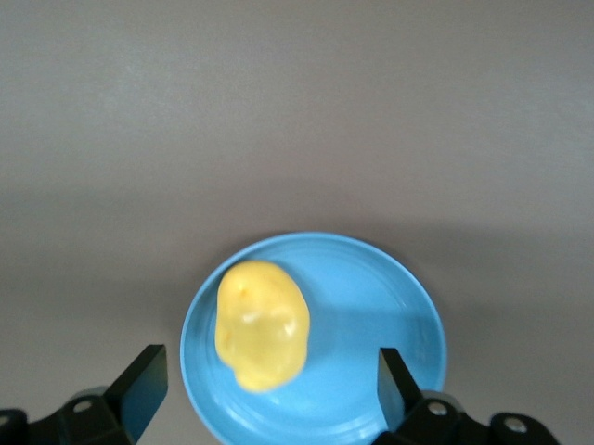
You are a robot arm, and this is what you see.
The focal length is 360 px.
[request] Camera view: the blue plate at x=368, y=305 left or right of the gripper?
[reply] right
